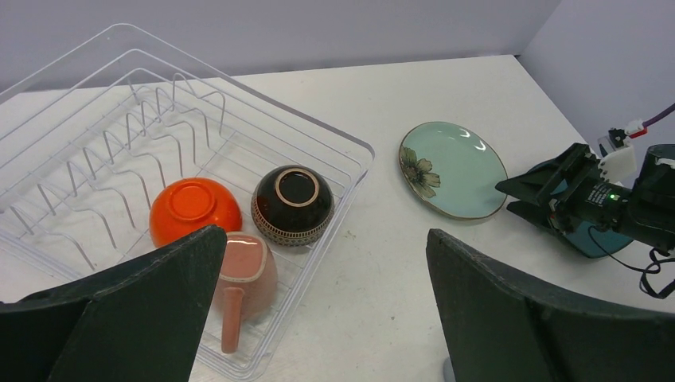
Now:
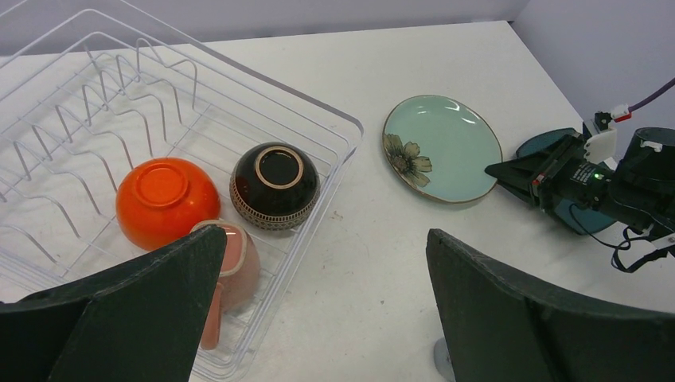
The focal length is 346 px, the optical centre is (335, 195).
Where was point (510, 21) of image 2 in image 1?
[517, 55]
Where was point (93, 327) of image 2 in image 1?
on the gripper
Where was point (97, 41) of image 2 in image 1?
[139, 76]
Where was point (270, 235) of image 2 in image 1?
[287, 250]
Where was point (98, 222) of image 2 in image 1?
[132, 235]
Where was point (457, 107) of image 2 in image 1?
[466, 134]
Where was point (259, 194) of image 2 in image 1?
[278, 212]
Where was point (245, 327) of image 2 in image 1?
[262, 336]
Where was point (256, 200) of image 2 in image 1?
[275, 218]
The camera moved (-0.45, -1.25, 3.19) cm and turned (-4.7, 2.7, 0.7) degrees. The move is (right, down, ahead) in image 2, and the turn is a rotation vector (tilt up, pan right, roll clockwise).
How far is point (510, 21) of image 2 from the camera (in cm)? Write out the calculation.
In image 1: (517, 55)
Lens distortion: small
Without the rotation = (517, 55) rotated by (4.7, -2.7, -0.7) degrees = (501, 22)
Disparity in x = 501 - 510 = -9 px, too small to triangulate
Estimated depth ≈ 83.1 cm
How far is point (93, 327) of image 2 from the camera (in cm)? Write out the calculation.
In image 1: it moves with the camera, so can't triangulate
Estimated depth ≈ 7.1 cm
